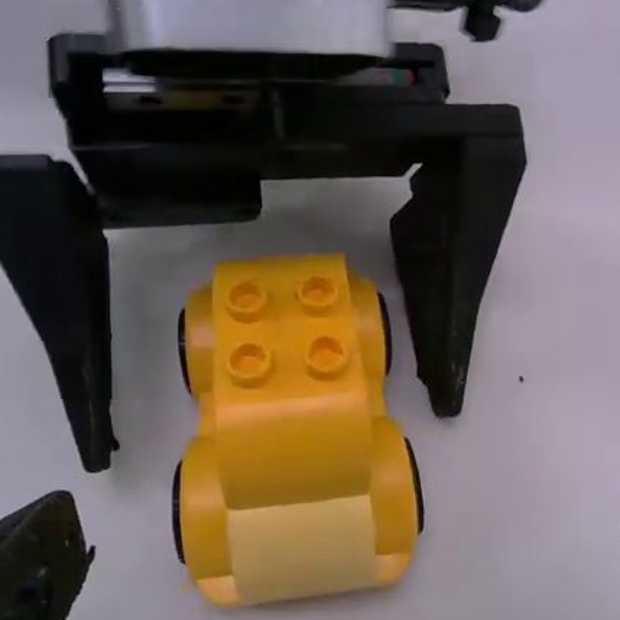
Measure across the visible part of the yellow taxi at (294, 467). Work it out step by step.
Actual size ≈ 7.9 cm
Opposite edges: (278, 258), (304, 598)
Size in the image = sqrt((304 - 278)^2 + (598 - 258)^2) = 341 px
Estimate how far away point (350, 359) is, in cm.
12.4
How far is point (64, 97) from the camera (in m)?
0.132
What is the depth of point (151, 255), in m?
0.209
